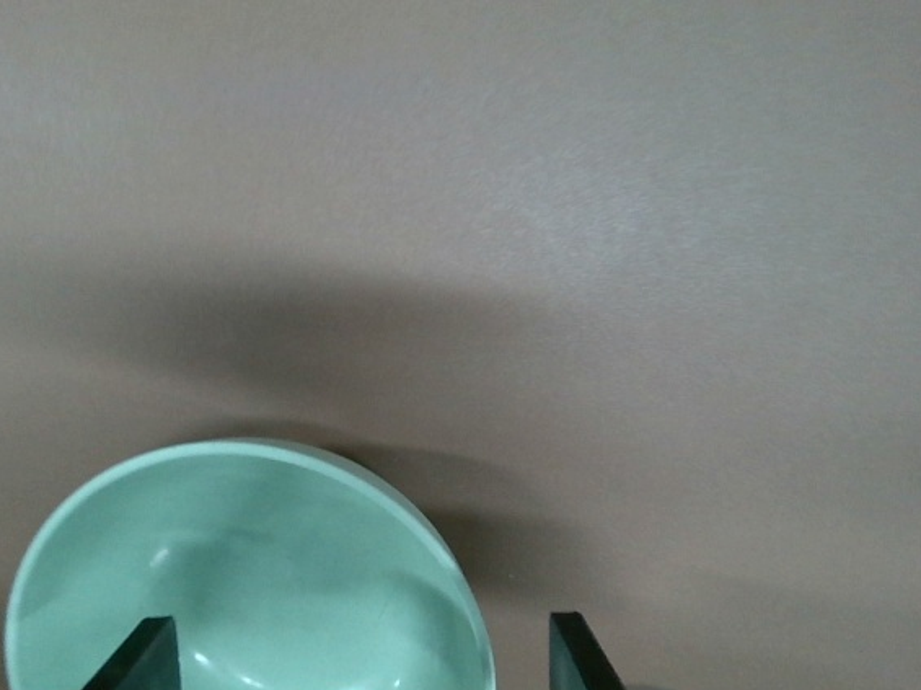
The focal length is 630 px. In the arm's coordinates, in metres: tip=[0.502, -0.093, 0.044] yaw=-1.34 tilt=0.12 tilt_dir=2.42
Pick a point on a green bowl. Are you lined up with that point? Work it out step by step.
Green bowl: pixel (336, 664)
Spot straight below the gripper: (386, 552)
Offset right in the picture ≈ -0.020 m
Offset up in the picture ≈ -0.044 m
Picture right, in the arm's axes = (cos(yaw), sin(yaw)) = (cos(-1.34), sin(-1.34)) = (0.229, -0.973)
Picture up, in the arm's axes = (-sin(yaw), cos(yaw)) = (0.973, 0.229)
Move = offset right · picture right + offset up · picture up = -0.020 · (0.229, -0.973) + (-0.044) · (0.973, 0.229) = (-0.047, 0.009) m
Goal = tip + move = (0.502, -0.093) + (-0.047, 0.009) = (0.455, -0.084) m
Distance to move = √((-0.047)² + 0.009²) = 0.048 m
Lined up (within 0.02 m)? 0.048 ≥ 0.02, so no
